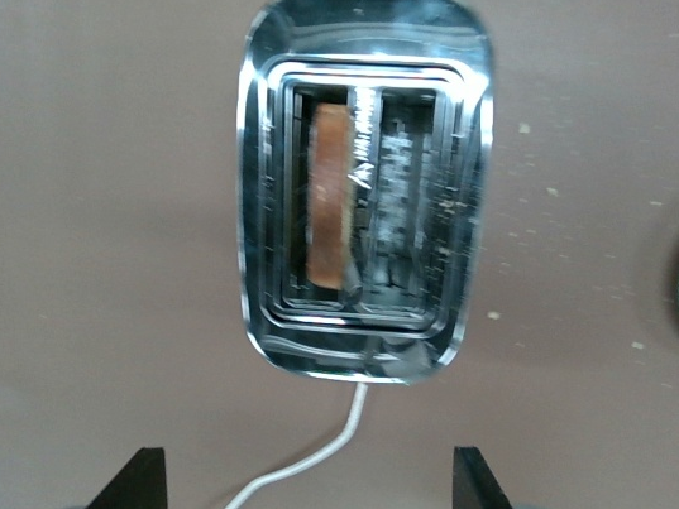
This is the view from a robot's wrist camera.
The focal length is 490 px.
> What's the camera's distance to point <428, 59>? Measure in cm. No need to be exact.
28cm.
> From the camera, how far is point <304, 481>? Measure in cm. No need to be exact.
57cm.
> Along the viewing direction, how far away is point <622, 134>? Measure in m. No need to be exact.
0.45m.
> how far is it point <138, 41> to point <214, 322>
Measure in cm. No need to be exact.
29cm.
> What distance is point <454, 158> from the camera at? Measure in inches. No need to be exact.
11in.
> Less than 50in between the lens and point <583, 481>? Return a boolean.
True
